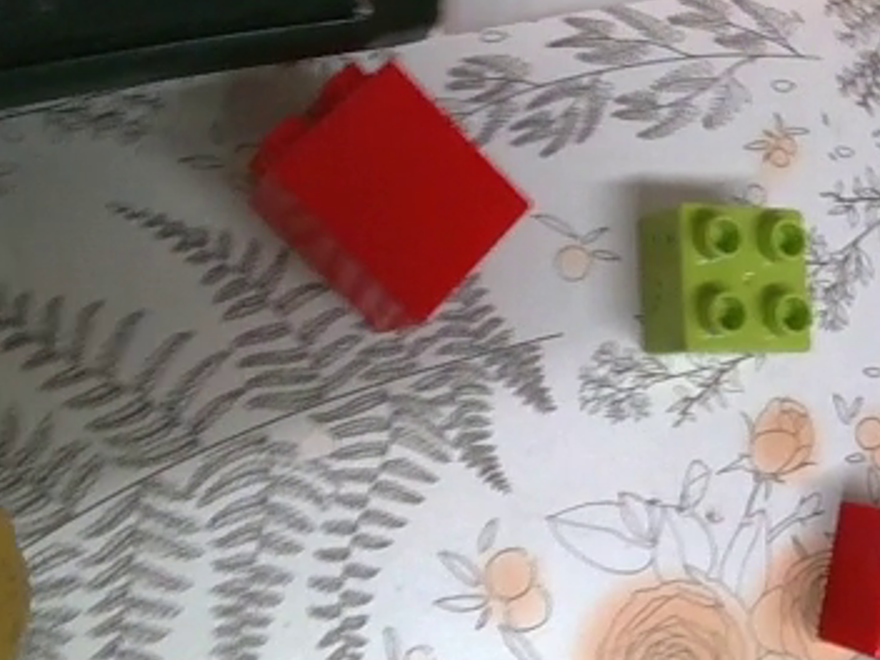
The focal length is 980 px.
EE vertical move in image to aim at the black bin located at 51,26	Up
the green brick located at 726,276 depth from viewpoint	20.7 centimetres
the black bin located at 51,26 L/R	Left
the red brick located at 388,193 left/right of gripper	Left
fingertips to the red brick located at 388,193 along approach axis	8.6 centimetres
